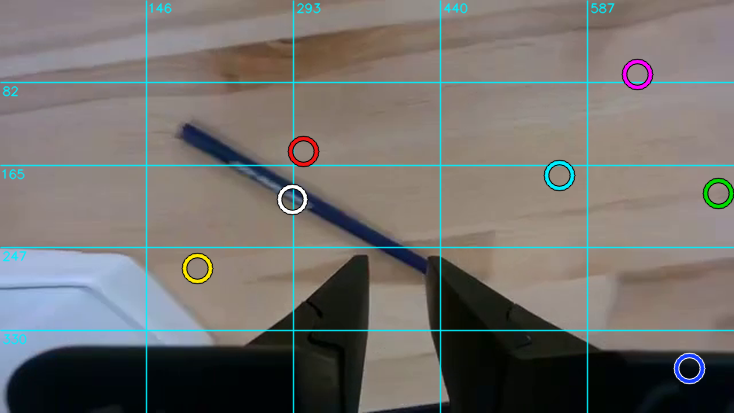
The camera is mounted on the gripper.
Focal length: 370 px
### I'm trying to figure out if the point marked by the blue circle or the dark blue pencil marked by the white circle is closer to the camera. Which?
the point marked by the blue circle

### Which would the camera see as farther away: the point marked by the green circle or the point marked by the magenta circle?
the point marked by the green circle

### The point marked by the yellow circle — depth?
approximately 17.6 centimeters

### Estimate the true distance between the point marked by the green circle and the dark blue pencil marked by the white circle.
approximately 20.6 centimeters

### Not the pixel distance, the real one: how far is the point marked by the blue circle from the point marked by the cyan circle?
approximately 14.8 centimeters

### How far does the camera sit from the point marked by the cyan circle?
approximately 16.8 centimeters

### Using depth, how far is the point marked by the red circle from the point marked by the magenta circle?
approximately 13.7 centimeters

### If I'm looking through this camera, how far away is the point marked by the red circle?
approximately 15.1 centimeters

